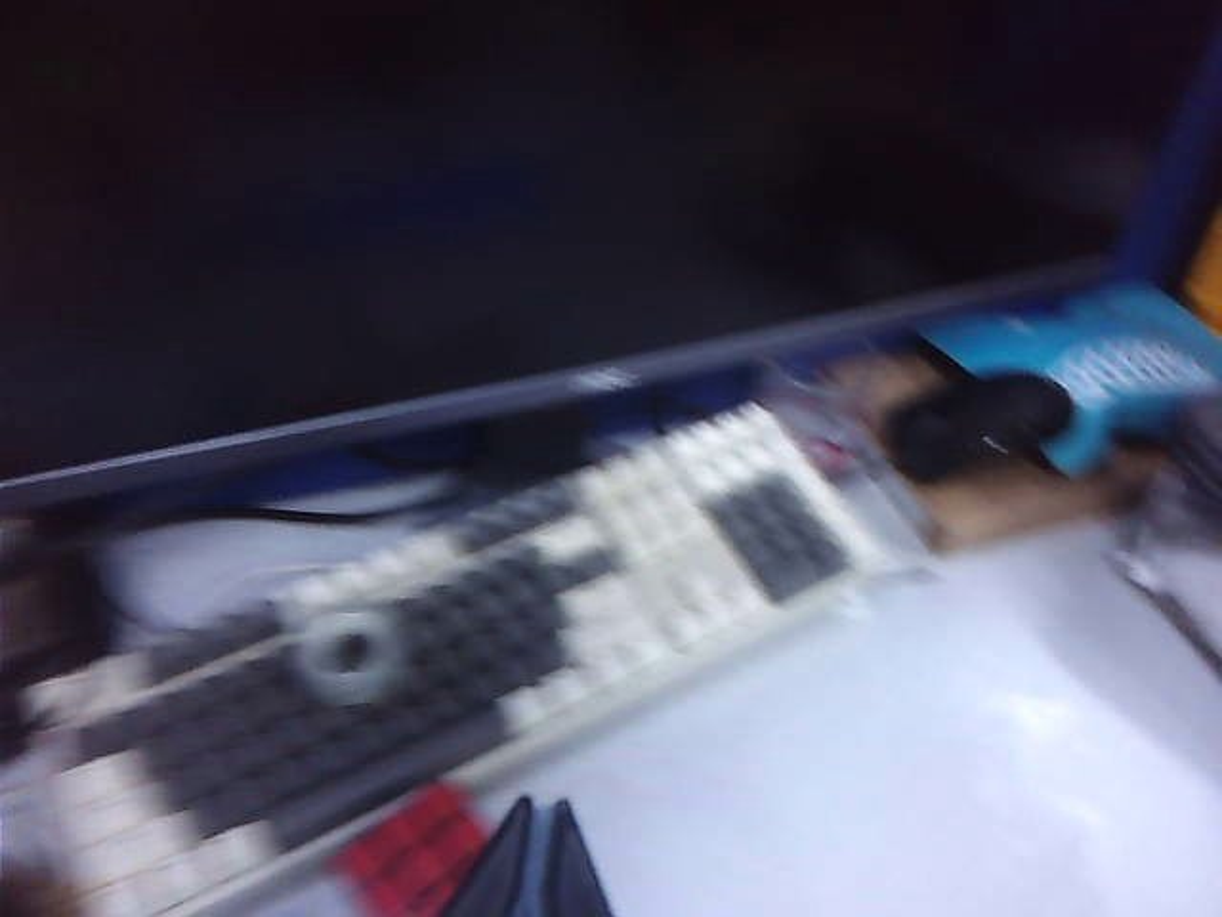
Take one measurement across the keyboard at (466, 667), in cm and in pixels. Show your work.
True span ≈ 43.6 cm
Endpoints: (58, 831), (850, 514)
Span in pixels = sqrt((850 - 58)^2 + (831 - 514)^2) = 853 px
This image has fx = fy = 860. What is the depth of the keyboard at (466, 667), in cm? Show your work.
Depth = focal length * true span / span in pixels = 860 * 43.6 / 853 = 44.0 cm
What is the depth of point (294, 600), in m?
0.477
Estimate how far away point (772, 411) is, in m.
0.560
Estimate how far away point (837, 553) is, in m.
0.497
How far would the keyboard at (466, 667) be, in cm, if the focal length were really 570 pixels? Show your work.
Depth = focal length * true span / span in pixels = 570 * 43.6 / 853 = 29.1 cm
